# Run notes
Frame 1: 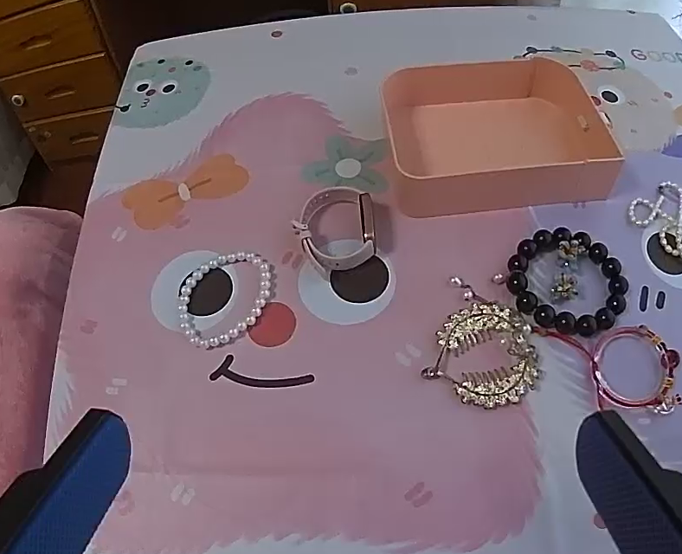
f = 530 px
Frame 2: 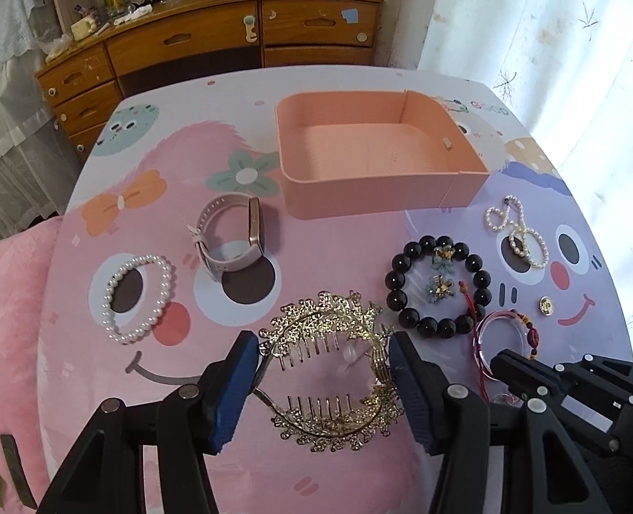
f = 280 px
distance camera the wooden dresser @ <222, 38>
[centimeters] 61.1 cm
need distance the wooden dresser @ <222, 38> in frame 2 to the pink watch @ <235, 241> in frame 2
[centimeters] 76.2 cm
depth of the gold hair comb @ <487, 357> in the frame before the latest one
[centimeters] 34.2 cm
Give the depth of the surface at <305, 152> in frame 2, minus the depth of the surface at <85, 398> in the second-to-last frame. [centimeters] -7.5 cm
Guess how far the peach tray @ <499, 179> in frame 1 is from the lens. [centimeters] 37.2 cm
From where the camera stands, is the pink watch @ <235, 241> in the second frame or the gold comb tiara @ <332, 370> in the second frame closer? the gold comb tiara
